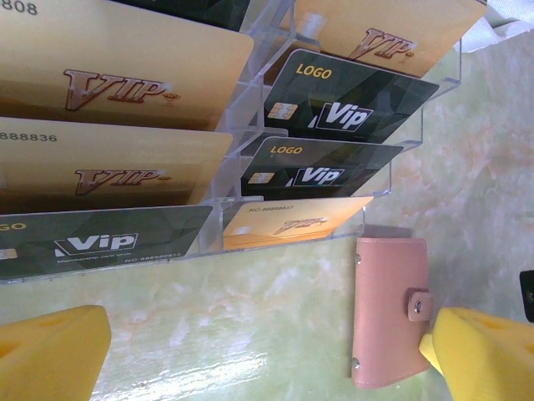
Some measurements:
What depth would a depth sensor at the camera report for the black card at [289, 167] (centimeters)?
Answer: Roughly 15.1 cm from the viewpoint.
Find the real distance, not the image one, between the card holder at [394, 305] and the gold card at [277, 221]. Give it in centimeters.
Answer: About 13.1 cm, straight-line.
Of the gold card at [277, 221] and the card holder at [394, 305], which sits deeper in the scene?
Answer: Looks like the card holder.
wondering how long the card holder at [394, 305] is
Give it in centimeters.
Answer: Estimated 10.6 cm.
